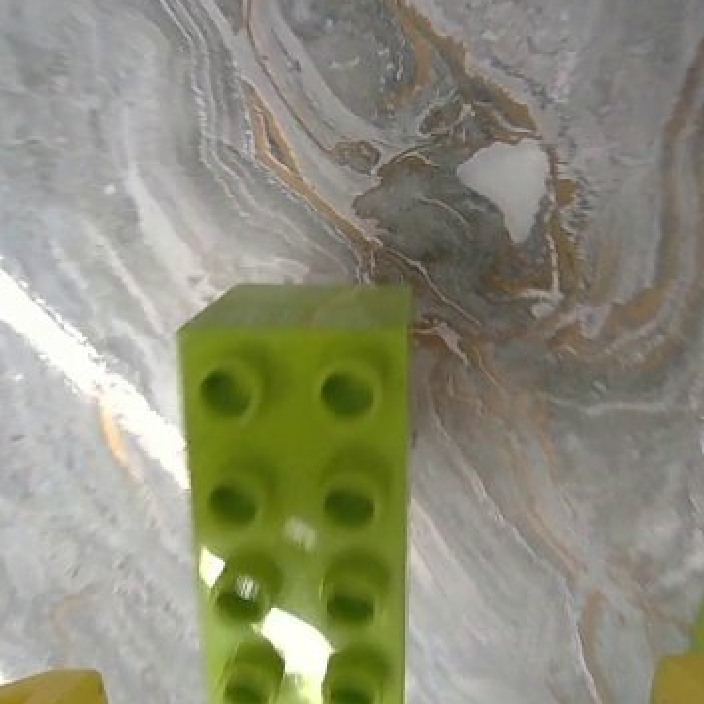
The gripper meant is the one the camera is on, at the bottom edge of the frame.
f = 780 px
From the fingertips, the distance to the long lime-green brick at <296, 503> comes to 0.03 m.
